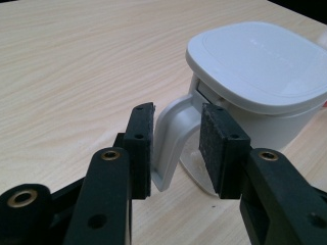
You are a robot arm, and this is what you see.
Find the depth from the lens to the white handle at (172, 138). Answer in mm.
Around 122 millimeters.
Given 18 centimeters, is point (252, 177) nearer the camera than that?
Yep.
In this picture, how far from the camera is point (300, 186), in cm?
Around 6.0 centimeters.
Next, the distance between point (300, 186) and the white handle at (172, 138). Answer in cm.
Around 7.1 centimeters.
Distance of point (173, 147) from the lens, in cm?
Around 12.5 centimeters.
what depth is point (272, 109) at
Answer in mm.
Around 107 millimeters.
